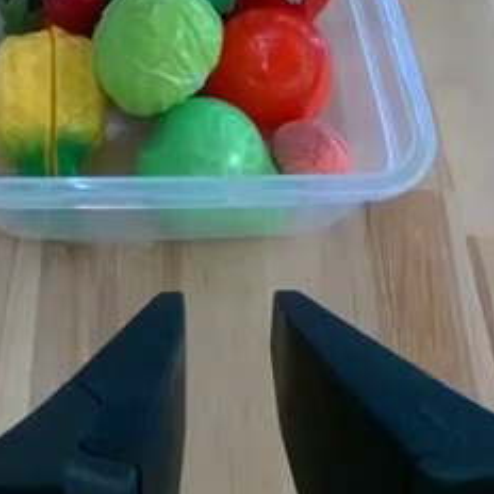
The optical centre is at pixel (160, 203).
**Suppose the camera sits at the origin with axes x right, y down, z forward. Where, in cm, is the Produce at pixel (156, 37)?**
(-0.3, -5.9, 24.4)

